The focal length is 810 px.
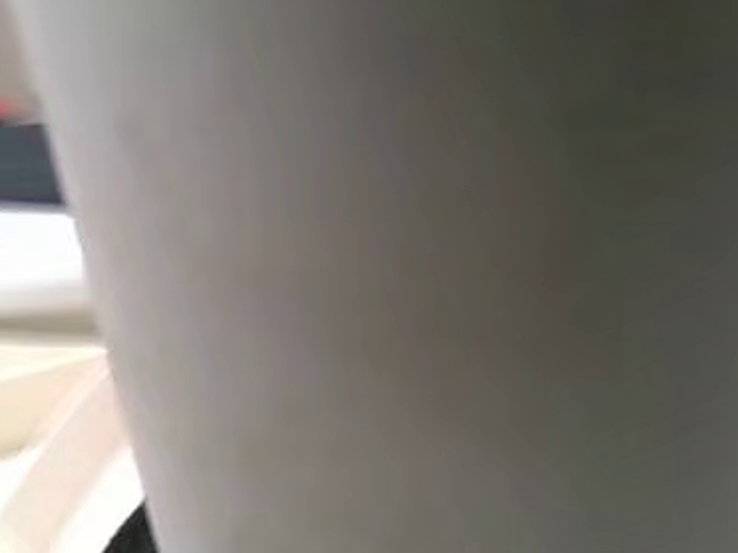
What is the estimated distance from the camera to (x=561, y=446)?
4.5 centimetres

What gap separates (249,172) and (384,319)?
10 millimetres

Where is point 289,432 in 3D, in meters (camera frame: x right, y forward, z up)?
(-0.005, 0.047, -0.009)

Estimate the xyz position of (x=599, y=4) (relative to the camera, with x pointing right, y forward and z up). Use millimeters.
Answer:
(10, 37, 12)

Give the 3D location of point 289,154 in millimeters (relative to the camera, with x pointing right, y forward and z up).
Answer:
(-4, 41, 6)

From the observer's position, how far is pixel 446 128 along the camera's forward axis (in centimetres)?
3.9

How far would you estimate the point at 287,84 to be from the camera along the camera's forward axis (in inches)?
1.56

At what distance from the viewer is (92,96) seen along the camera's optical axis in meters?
0.045

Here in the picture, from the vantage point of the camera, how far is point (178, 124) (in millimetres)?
43

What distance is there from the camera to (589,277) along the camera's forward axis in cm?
4.1

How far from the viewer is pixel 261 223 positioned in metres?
0.043

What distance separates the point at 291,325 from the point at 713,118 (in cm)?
2.4

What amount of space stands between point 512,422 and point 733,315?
0.043ft

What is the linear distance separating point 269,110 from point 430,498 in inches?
0.94

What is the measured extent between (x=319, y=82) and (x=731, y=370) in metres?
0.027

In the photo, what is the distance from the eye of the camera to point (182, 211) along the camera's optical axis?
0.147 ft

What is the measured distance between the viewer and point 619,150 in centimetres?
3.9
